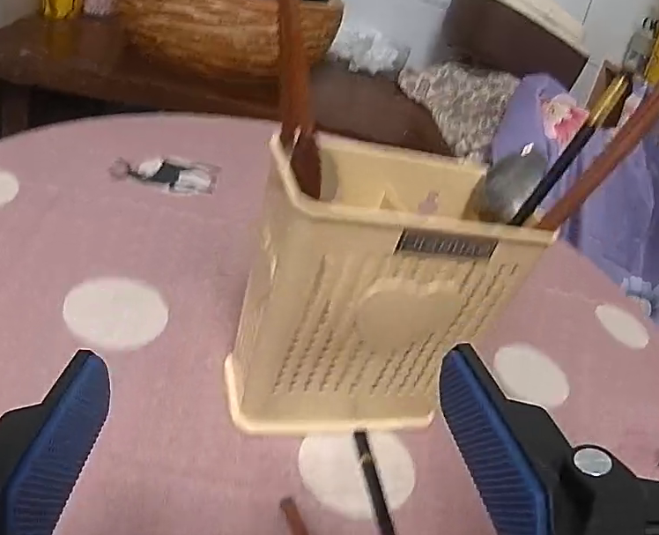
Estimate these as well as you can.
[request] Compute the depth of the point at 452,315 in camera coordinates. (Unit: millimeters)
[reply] 272 mm
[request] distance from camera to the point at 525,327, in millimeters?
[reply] 467 mm
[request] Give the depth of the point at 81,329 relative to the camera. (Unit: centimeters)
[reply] 31.7 cm
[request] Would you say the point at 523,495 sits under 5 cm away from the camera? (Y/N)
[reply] N
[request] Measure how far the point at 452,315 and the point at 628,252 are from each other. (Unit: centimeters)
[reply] 80.0 cm
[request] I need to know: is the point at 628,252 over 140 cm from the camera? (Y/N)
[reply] N
